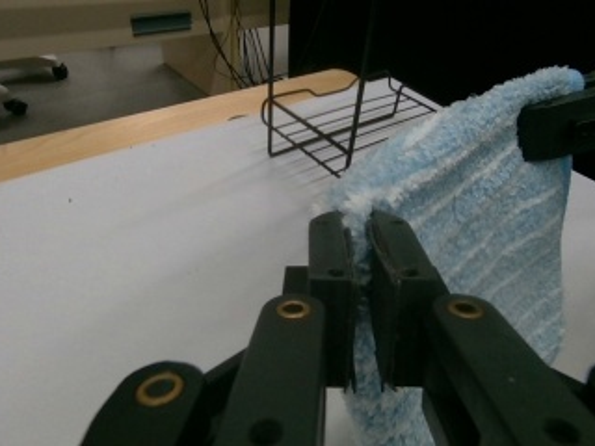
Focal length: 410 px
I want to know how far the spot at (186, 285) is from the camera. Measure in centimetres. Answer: 28.6 cm.
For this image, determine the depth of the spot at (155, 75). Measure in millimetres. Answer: 1944 mm.
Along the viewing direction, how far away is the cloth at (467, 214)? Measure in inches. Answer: 5.8 in.
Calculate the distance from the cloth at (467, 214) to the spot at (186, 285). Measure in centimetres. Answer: 20.3 cm.
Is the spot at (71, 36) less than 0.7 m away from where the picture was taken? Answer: No.
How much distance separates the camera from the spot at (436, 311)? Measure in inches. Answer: 2.7 in.
